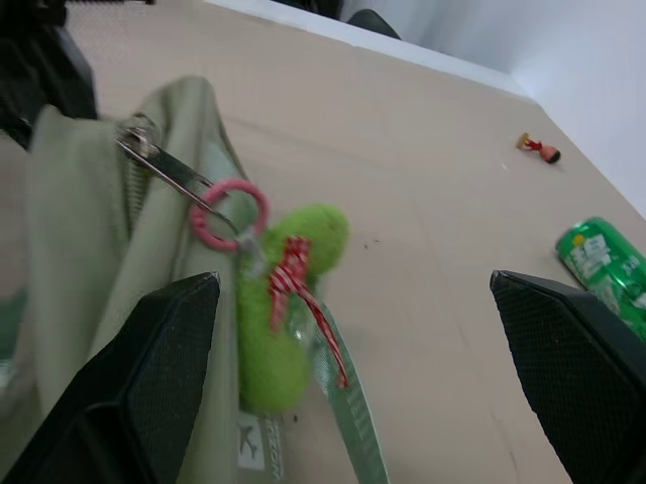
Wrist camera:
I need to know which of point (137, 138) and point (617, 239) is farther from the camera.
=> It's point (617, 239).
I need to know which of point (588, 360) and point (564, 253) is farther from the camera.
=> It's point (564, 253).
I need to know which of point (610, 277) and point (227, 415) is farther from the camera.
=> It's point (610, 277).
